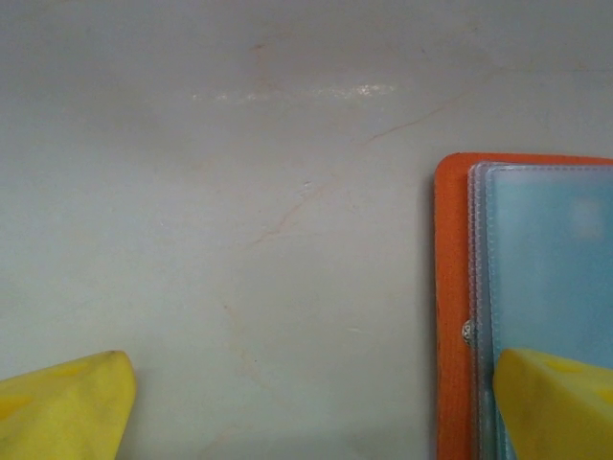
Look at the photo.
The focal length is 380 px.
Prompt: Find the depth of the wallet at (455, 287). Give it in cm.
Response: 10.6 cm.

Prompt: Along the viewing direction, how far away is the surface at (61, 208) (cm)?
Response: 10.4 cm.

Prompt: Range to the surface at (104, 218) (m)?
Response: 0.105 m.

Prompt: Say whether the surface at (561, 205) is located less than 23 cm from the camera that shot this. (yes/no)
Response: Yes.

